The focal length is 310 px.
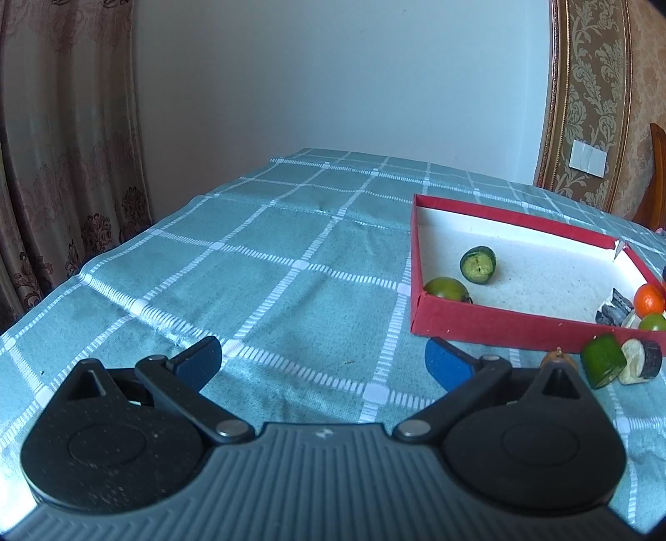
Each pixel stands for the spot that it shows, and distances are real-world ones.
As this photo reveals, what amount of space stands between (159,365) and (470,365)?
10.6 centimetres

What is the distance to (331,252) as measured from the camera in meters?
0.286

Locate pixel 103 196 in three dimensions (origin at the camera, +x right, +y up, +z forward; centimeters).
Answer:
(-64.1, 19.8, 72.3)

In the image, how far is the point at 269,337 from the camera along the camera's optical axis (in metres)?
0.191

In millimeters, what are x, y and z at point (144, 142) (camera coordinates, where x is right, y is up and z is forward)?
(-574, 391, 819)

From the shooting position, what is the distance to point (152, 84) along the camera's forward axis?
725mm

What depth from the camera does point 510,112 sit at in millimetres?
698

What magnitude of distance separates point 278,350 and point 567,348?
0.203 metres

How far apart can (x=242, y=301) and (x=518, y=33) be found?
3.211 feet

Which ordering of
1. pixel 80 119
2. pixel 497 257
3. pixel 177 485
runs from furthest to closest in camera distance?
pixel 80 119 → pixel 497 257 → pixel 177 485

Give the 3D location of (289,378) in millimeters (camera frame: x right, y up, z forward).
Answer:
(-19, -63, 163)

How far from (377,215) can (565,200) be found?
498 mm

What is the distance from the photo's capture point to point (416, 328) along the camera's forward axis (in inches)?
7.51

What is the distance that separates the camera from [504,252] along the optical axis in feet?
0.952

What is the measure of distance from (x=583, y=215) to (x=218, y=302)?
65.4cm

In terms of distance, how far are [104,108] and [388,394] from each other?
0.999 metres

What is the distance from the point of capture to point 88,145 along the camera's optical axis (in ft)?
2.046

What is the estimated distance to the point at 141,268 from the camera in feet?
0.822

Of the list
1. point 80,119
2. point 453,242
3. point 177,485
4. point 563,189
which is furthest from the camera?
point 563,189

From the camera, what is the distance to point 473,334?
181 millimetres

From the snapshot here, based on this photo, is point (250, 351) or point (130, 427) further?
point (250, 351)

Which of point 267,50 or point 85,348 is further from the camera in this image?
point 267,50

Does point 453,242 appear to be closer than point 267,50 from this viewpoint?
Yes
